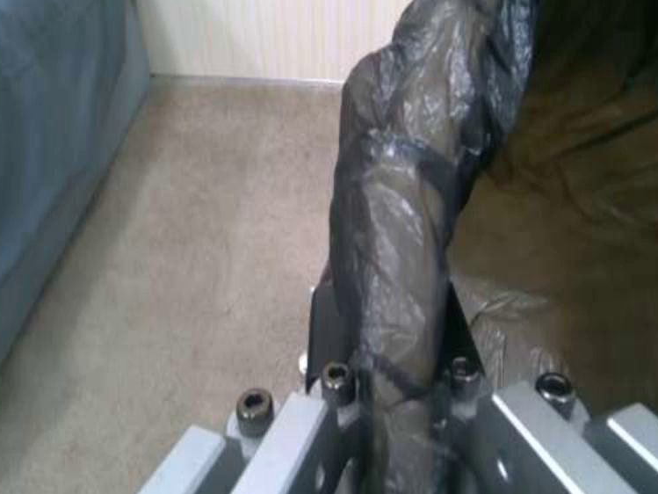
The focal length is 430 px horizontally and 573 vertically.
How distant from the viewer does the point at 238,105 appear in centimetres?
87.4

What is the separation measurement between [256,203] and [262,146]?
4.34 inches

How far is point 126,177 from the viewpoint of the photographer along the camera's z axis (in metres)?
0.760

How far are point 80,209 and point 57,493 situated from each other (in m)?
0.337

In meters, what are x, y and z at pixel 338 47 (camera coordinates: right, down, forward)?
(0.019, -0.287, 0.838)

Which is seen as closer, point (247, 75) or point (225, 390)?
point (225, 390)

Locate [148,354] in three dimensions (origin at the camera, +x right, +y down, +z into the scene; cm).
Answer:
(-24.5, 11.0, 59.0)

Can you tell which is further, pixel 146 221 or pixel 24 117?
pixel 146 221

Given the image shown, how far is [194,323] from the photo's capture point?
621 mm

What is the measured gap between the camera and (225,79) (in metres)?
0.921

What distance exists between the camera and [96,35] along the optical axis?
0.625 m

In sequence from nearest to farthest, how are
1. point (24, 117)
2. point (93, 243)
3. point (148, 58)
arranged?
point (24, 117), point (93, 243), point (148, 58)

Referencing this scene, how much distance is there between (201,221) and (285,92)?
0.991 ft

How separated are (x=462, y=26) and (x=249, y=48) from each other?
0.810 m

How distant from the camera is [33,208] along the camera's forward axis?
0.505 metres

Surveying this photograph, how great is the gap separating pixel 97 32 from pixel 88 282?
0.273 metres

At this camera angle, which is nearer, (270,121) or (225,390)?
(225,390)

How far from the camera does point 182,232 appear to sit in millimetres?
700

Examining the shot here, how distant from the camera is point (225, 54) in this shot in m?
0.881

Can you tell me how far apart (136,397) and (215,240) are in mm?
220

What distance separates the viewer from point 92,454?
517 mm

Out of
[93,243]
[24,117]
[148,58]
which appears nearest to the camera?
[24,117]

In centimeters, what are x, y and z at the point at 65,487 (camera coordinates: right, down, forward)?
(-30.4, 20.8, 49.7)
